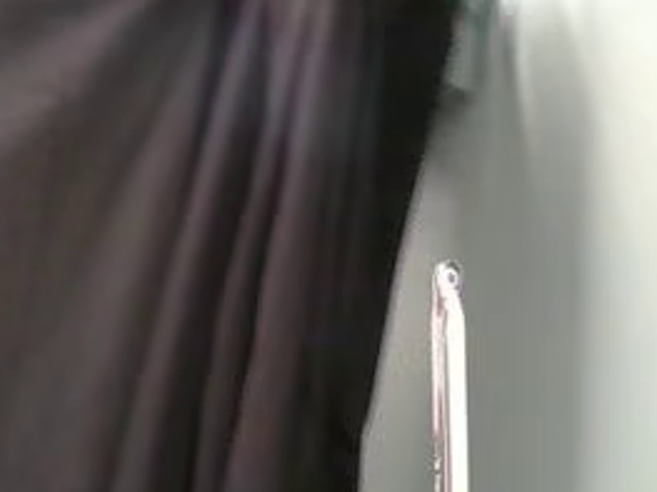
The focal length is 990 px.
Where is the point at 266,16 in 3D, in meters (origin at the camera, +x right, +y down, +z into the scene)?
(-0.080, -0.300, 1.341)

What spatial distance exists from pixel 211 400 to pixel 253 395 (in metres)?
0.067

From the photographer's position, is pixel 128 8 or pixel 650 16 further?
pixel 128 8

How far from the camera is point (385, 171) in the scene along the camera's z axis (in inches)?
53.04

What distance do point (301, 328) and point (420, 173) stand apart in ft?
1.339

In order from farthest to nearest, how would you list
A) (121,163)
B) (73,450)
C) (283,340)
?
(121,163) > (73,450) > (283,340)

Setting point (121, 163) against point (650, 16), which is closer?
point (650, 16)

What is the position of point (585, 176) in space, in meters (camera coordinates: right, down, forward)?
(0.308, -0.083, 1.175)

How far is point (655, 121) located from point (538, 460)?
0.408 m

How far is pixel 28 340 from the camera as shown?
4.205 ft

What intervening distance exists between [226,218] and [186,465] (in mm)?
308

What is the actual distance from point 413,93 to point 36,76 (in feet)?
1.673

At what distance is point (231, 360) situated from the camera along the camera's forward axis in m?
1.112

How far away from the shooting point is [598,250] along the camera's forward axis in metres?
1.120

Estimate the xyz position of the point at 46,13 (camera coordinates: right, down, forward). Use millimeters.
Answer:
(-380, -312, 1399)

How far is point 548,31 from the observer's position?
4.363 ft

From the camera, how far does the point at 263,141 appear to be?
120.5 cm

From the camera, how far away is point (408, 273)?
1.517 metres

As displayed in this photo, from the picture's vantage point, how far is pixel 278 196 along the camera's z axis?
3.817 ft

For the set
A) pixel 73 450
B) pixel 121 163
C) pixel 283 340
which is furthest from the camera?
pixel 121 163

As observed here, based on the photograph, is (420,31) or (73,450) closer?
(73,450)

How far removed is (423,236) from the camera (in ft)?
4.978

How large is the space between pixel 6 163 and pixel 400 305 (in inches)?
23.14
